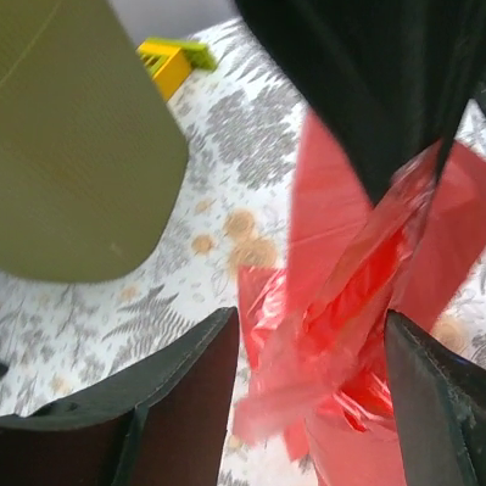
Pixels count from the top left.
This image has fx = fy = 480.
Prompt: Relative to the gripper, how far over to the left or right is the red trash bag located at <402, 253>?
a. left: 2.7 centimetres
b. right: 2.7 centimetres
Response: b. right: 2.7 centimetres

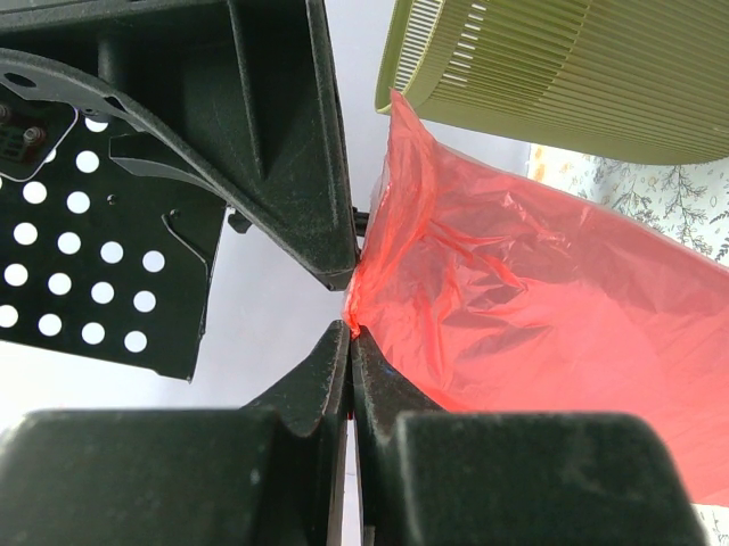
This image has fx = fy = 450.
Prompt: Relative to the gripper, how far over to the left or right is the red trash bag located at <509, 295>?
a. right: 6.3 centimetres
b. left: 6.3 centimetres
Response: a. right: 6.3 centimetres

